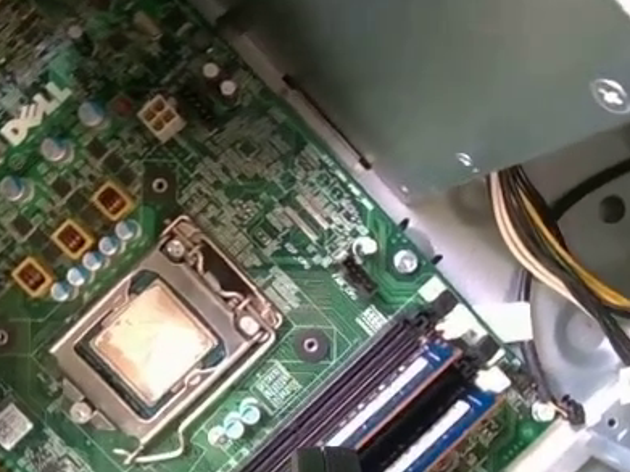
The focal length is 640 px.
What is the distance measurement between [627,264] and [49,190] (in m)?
0.21

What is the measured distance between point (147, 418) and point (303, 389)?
0.05 meters

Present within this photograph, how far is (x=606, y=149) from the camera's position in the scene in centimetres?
24.1

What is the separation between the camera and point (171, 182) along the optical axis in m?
0.21

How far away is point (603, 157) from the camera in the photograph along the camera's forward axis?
24.1 centimetres

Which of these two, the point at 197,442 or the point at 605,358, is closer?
the point at 197,442

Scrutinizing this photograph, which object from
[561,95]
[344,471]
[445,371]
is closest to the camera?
[561,95]

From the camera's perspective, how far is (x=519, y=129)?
0.411 ft

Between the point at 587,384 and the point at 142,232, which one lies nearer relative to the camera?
the point at 142,232

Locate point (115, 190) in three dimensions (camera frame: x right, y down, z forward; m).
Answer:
(-0.066, -0.015, 0.208)

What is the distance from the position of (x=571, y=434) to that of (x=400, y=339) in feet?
0.25

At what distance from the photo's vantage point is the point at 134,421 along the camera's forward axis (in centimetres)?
20.6

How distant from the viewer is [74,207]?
0.694 ft

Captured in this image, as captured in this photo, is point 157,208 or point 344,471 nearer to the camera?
point 344,471

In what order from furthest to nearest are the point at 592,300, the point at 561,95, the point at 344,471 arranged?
1. the point at 592,300
2. the point at 344,471
3. the point at 561,95

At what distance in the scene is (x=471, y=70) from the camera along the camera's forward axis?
12.3 cm

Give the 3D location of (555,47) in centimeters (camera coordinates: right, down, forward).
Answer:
(3.5, -2.8, 9.9)

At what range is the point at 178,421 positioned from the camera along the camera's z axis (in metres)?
0.21

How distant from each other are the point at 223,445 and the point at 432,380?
2.94 inches

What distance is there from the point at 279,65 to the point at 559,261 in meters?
0.12

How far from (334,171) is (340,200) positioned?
0.033 feet

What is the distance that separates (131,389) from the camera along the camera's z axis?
0.21m

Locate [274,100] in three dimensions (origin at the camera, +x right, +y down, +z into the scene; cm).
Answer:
(-1.4, -4.5, 22.0)
